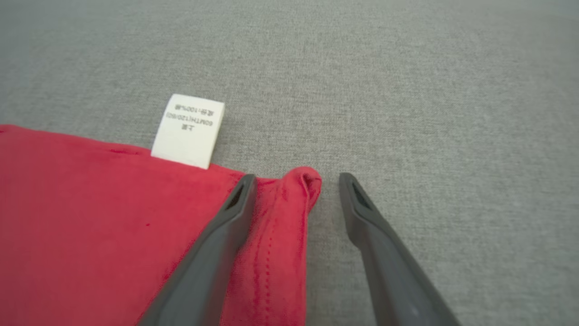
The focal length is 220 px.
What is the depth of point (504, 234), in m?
0.09
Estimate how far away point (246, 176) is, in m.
0.10
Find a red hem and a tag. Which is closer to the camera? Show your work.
Red hem: pixel (280, 254), depth ≈ 8.0 cm
Tag: pixel (188, 131), depth ≈ 10.2 cm
Comparison: 8.0 < 10.2
Answer: red hem
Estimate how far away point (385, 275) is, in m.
0.06
